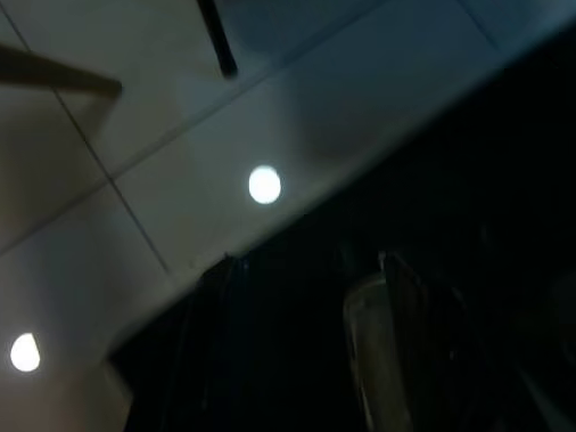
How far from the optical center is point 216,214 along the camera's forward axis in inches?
27.42

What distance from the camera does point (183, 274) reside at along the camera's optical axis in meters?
0.689

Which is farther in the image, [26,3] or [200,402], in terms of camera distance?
[26,3]

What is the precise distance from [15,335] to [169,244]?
27.8cm

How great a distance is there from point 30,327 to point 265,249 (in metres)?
0.384

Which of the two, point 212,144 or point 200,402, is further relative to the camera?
point 212,144

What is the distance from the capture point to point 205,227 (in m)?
0.695

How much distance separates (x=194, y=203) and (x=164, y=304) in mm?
156

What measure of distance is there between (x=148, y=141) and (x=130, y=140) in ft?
0.094

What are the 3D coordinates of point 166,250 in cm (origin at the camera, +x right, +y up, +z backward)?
(-18.3, -5.2, -69.5)

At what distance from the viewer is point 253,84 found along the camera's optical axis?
0.706 metres

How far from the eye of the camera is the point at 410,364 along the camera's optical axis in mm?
93

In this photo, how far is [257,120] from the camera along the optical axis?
706 mm

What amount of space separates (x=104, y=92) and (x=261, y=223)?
30.1 centimetres

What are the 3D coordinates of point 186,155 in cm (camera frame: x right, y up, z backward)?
(-15.6, 9.2, -70.2)

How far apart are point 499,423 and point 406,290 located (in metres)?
0.033

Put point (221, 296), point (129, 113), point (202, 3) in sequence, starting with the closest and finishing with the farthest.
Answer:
point (221, 296)
point (202, 3)
point (129, 113)

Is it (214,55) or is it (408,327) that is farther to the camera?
(214,55)

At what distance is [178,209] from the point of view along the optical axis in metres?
0.698

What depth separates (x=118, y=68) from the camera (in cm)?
71.4

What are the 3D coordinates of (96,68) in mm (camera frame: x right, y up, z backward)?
(-301, 230, -705)

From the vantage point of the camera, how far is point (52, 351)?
2.289 ft

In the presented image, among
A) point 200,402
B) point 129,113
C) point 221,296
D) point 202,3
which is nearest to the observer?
point 200,402
